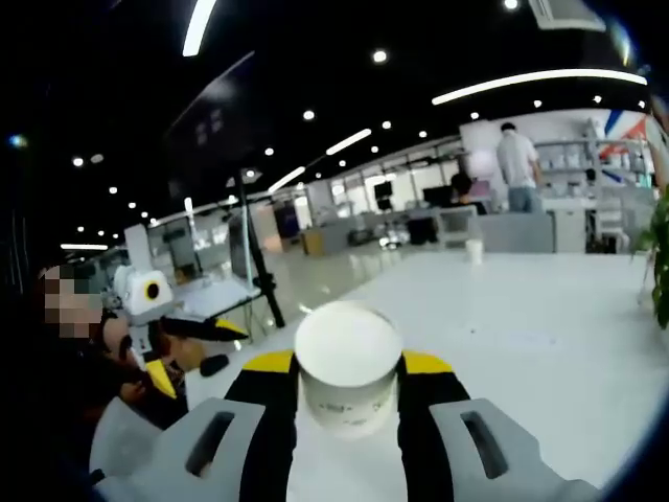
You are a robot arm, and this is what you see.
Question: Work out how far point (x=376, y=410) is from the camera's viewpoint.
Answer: 98 mm.

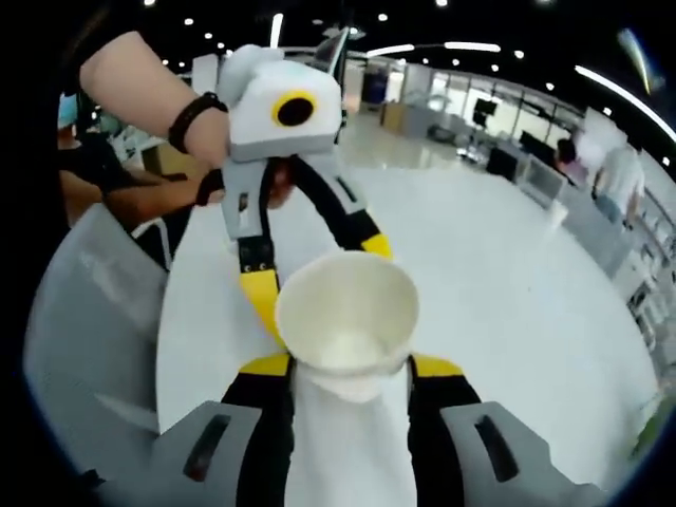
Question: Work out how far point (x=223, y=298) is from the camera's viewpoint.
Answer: 245 mm.

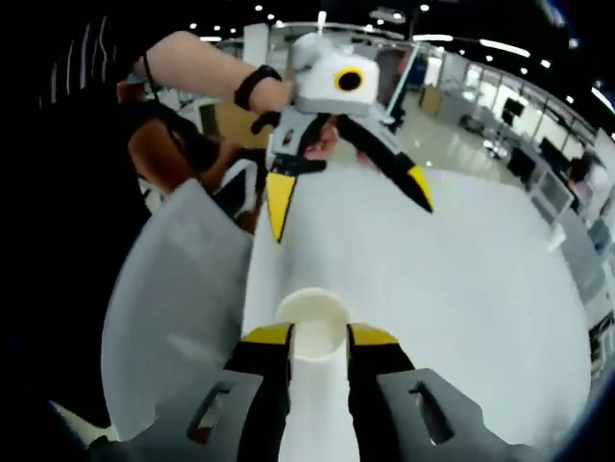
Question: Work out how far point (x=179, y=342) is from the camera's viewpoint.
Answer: 197 mm.

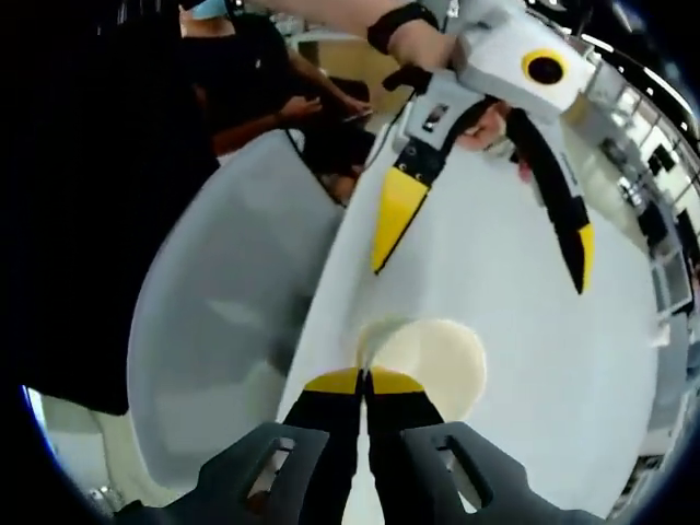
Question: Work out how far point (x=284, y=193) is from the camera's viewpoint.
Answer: 262 mm.

